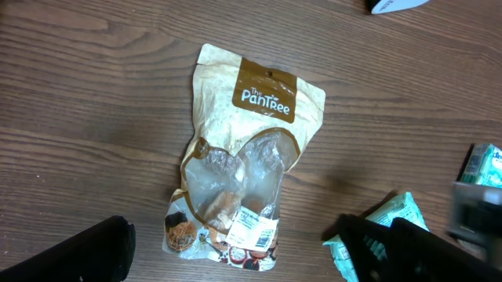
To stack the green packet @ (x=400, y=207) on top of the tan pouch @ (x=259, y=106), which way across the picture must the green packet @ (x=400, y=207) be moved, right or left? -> left
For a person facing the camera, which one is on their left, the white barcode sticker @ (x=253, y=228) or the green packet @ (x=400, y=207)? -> the green packet
